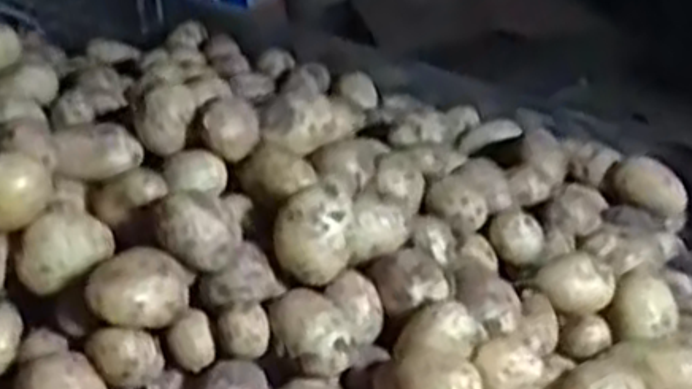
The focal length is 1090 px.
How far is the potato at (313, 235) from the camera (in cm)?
68.0
